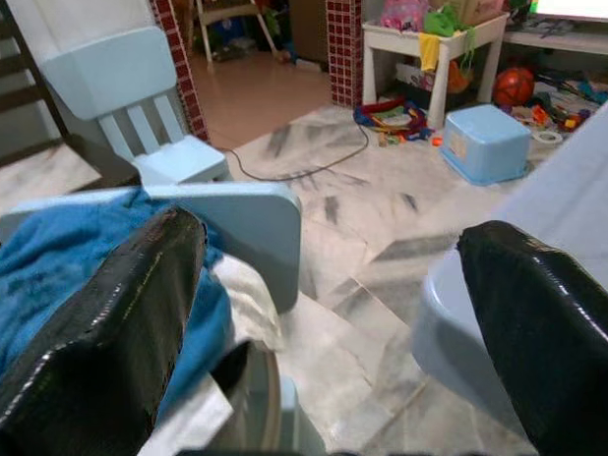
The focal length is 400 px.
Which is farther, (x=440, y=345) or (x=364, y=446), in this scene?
(x=364, y=446)

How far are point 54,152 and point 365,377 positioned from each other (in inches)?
39.20

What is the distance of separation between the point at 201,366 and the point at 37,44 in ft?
3.91

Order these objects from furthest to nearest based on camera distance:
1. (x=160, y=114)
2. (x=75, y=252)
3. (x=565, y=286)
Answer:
(x=160, y=114) > (x=75, y=252) > (x=565, y=286)

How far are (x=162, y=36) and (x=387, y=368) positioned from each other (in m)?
1.16

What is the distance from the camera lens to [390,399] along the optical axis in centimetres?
92.6

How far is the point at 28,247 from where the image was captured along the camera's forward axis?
1.101 ft

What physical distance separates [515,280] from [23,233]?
424mm

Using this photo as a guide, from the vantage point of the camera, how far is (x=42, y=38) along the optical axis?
3.592 feet

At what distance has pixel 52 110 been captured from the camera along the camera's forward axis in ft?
3.60

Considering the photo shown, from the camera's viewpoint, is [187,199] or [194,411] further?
[187,199]

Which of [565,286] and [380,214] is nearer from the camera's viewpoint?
[565,286]

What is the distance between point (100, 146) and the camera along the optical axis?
1.06 m

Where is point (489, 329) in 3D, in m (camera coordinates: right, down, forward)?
(0.041, 0.023, 0.089)

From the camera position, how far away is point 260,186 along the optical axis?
1.505ft

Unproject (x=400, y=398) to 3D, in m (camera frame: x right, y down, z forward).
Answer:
(0.223, 0.394, 0.927)

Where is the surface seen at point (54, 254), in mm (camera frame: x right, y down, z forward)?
(-208, 22, 333)

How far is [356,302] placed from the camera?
1.13 m

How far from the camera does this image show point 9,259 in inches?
12.90

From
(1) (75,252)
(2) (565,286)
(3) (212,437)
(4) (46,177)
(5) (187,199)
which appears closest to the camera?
(2) (565,286)

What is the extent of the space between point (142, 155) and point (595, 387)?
1.40m

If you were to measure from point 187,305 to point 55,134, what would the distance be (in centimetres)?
135.3

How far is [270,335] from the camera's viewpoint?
0.39 m
